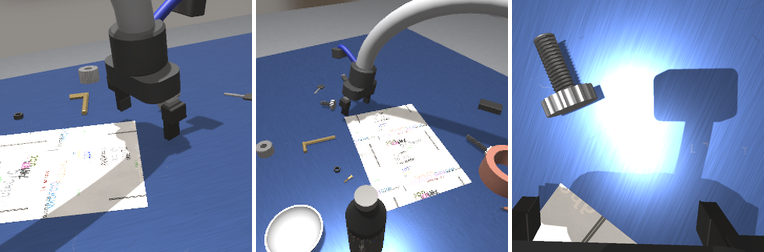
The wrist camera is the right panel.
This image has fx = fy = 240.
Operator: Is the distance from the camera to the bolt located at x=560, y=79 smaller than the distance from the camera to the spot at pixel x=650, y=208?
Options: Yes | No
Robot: Yes
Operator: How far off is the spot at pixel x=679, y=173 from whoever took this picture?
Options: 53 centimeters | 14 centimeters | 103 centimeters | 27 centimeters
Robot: 14 centimeters
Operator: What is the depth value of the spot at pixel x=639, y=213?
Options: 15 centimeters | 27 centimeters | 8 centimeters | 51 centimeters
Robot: 15 centimeters
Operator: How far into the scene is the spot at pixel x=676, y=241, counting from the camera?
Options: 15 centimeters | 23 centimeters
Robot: 15 centimeters
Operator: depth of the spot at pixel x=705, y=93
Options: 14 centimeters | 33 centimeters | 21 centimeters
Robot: 14 centimeters
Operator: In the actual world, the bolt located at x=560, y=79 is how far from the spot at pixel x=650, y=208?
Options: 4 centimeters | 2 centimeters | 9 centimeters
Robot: 9 centimeters
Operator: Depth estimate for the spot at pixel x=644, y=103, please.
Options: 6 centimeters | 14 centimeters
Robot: 14 centimeters
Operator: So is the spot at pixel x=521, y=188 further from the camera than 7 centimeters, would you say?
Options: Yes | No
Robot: Yes
